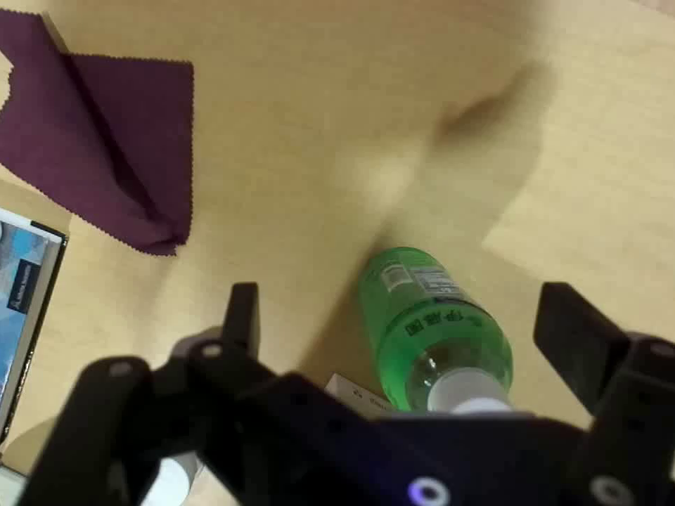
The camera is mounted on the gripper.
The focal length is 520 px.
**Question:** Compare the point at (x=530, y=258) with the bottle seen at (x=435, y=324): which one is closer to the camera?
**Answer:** The bottle seen at (x=435, y=324)

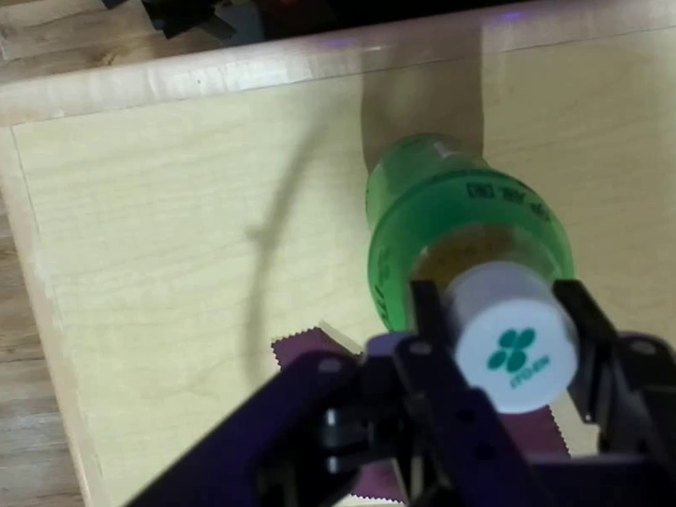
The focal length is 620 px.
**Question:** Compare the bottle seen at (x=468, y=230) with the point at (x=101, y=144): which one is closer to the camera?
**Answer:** The bottle seen at (x=468, y=230)

